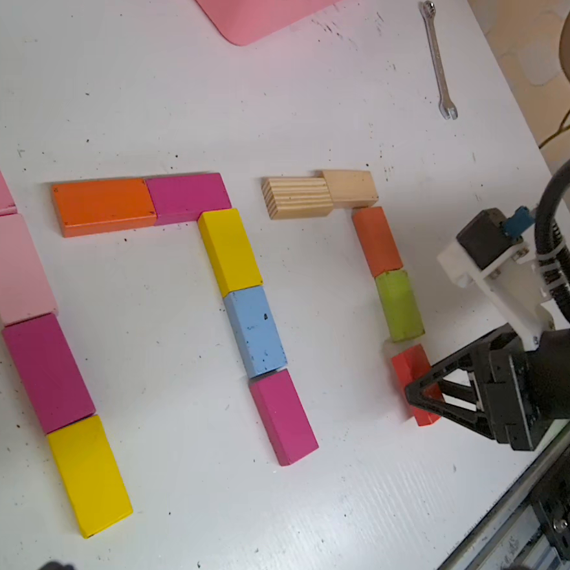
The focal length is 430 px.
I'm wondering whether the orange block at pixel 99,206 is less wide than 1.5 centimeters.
No

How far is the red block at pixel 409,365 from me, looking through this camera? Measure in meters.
Roughly 0.391 meters

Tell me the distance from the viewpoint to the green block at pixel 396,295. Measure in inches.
Roughly 15.6 inches

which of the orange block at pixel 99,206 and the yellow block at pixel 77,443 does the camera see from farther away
The orange block

